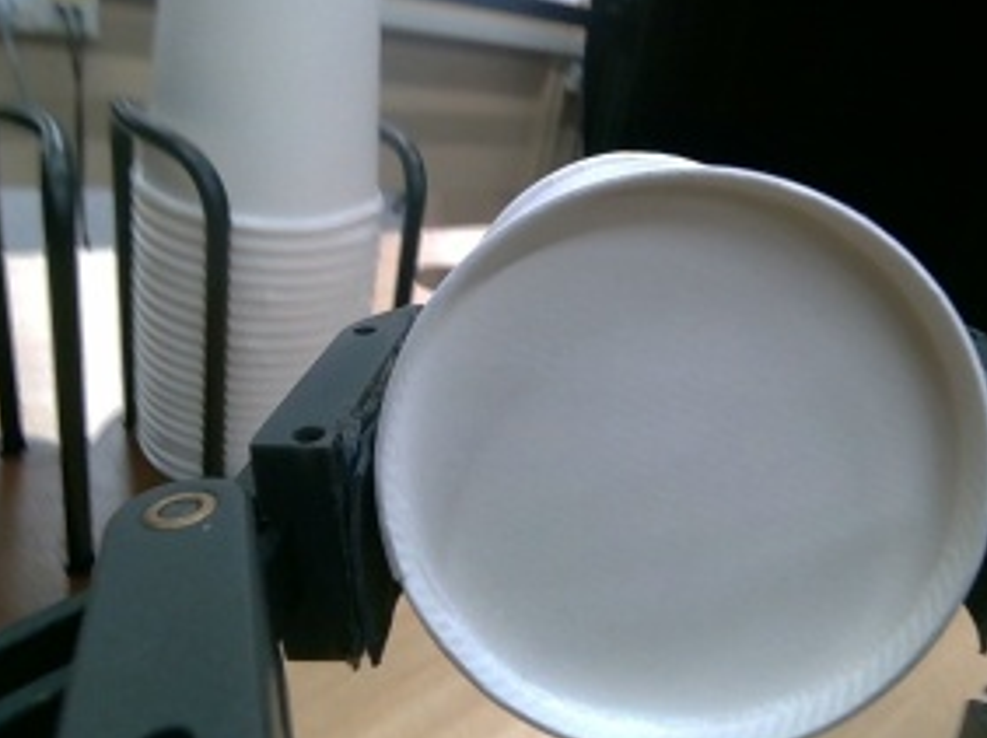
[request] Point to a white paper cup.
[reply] (684, 459)
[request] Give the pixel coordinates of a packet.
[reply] I don't see any packet in this image.
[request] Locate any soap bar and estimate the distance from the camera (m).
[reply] I can't spot any soap bar.
